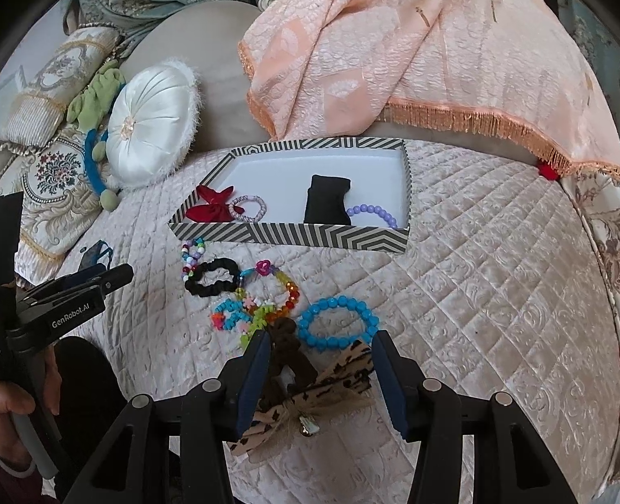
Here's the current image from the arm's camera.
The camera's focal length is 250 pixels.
Operator: How far do you reckon pixel 178,195 is from the striped box at pixel 298,233?
Robot: About 35.2 cm
Operator: How far do you reckon the black scrunchie at pixel 212,280 is from the brown scrunchie at pixel 284,343?
Robot: About 14.5 cm
Operator: How far do you reckon the leopard-print bow at pixel 315,396 is from pixel 353,254?
Robot: About 16.1 cm
Operator: How far do you reckon pixel 391,202 is from pixel 137,221?
Robot: About 50.6 cm
Operator: How far do you reckon pixel 290,279 is from pixel 331,455?
Robot: About 17.3 cm
Operator: The leopard-print bow at pixel 315,396 vs the black scrunchie at pixel 212,280, which is nearer the lens?
Robot: The leopard-print bow
